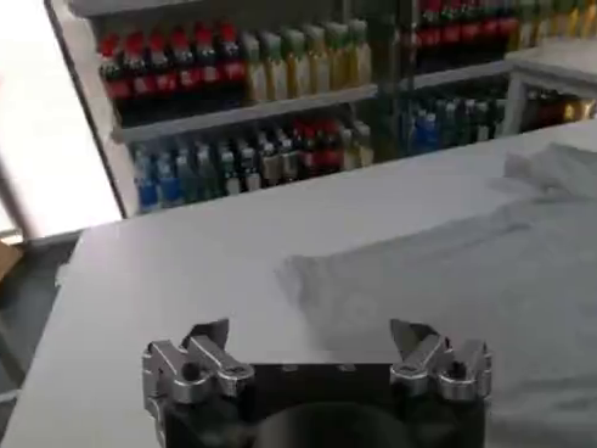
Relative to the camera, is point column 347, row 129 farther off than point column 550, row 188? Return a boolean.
True
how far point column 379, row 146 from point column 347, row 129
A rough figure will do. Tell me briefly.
About 14 centimetres.
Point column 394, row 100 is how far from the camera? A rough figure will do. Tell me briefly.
It's about 133 centimetres away.
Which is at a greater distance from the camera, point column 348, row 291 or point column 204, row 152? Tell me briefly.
Point column 204, row 152 lies farther out.
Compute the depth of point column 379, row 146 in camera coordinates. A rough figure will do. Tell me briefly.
The depth is 149 centimetres.
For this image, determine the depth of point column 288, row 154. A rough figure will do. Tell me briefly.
139 centimetres or so.
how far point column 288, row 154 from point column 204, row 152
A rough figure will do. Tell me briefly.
My estimate is 28 centimetres.
